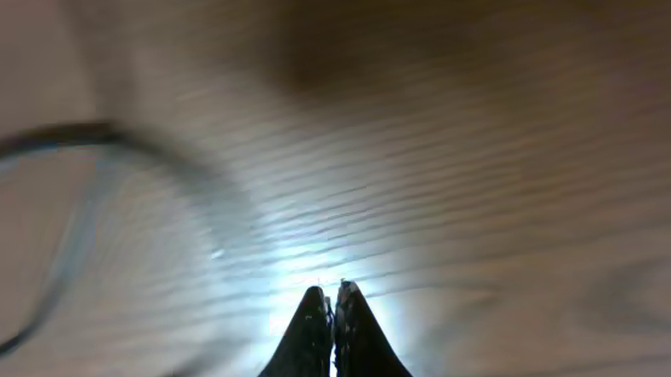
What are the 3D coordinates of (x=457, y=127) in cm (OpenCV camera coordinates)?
(5.1, -2.6, 16.5)

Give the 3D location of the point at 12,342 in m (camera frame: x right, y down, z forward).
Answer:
(-0.153, 0.073, 0.180)

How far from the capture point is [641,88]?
0.542 ft

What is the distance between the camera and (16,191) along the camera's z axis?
163 mm

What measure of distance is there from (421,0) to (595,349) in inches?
7.22

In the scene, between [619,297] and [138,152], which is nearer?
[138,152]

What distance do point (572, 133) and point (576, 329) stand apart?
9.5 cm

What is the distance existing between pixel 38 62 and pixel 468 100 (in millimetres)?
175

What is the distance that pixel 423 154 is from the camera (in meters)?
0.167

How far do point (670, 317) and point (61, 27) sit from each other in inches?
11.76

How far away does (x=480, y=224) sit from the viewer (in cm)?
17.6

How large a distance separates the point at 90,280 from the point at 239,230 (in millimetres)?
73

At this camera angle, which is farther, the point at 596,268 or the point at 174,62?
the point at 596,268

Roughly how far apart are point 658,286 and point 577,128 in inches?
3.51

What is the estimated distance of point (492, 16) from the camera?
0.156 m

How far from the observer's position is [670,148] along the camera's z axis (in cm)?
17.2

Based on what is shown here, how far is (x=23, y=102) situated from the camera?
0.507 ft

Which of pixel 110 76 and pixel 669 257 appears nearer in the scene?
pixel 110 76

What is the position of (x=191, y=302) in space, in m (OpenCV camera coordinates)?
(-0.066, 0.053, 0.179)

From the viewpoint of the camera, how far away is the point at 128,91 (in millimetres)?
156

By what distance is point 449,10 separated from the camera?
0.154 metres
